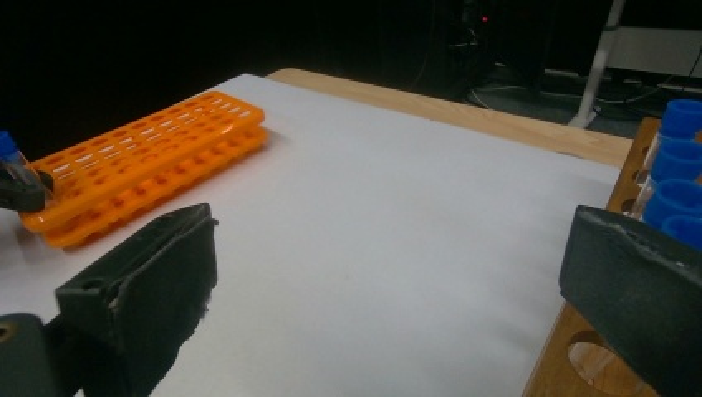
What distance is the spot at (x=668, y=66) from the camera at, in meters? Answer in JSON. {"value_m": 1.294}
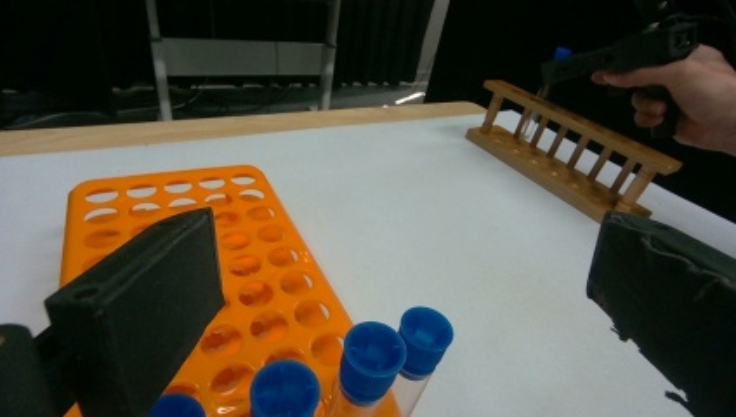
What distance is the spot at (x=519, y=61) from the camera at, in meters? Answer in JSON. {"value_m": 1.213}
